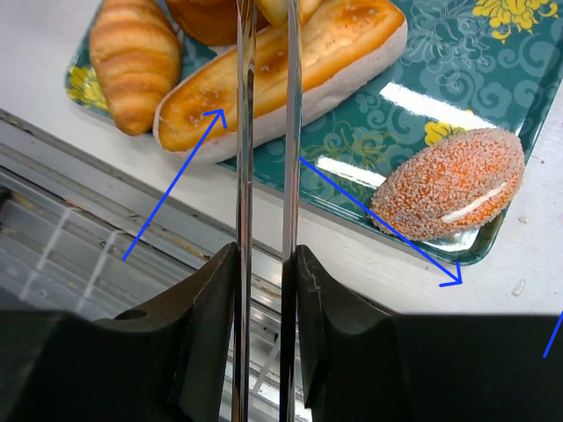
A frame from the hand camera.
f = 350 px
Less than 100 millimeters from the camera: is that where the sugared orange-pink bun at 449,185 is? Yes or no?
No.
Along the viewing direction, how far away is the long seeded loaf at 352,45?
Around 239 millimeters.
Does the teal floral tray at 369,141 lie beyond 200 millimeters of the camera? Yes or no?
Yes.
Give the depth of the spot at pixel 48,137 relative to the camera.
Around 321 millimeters.
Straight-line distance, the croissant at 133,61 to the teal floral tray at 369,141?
Around 193 millimeters.
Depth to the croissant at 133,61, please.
Around 258 millimeters.
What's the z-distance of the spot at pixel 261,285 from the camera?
Around 285 millimeters.
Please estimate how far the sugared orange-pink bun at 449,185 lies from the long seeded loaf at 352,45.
Around 117 millimeters.
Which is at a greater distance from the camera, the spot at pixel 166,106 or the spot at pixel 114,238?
The spot at pixel 114,238.
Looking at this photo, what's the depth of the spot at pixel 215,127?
Around 242 millimeters.
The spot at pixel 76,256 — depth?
Around 304 millimeters.
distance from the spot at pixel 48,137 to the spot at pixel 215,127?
Around 191 millimeters.
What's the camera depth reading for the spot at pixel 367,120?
Around 279 millimeters.
